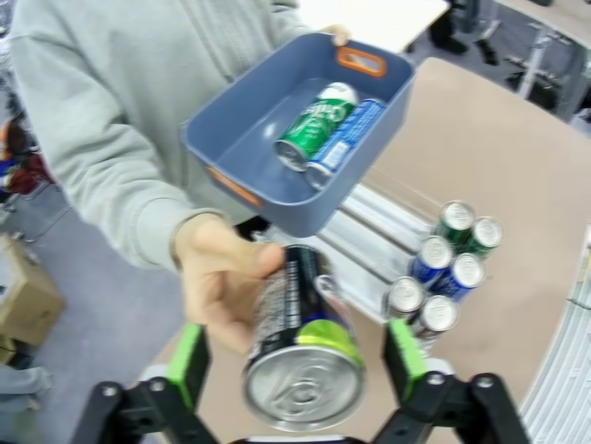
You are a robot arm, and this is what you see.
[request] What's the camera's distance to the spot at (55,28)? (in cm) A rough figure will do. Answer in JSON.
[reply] {"answer_cm": 29}
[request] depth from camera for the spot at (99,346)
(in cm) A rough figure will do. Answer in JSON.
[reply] {"answer_cm": 150}
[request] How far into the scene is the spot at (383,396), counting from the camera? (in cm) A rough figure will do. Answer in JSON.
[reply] {"answer_cm": 49}
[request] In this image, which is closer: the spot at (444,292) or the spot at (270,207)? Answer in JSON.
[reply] {"answer": "spot at (270,207)"}
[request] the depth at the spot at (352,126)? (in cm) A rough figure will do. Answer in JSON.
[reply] {"answer_cm": 39}
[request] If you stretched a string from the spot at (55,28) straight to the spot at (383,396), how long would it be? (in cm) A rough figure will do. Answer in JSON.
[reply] {"answer_cm": 73}
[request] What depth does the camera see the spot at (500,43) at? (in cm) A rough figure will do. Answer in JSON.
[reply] {"answer_cm": 224}
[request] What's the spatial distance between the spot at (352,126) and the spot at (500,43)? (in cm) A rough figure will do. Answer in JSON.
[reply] {"answer_cm": 294}
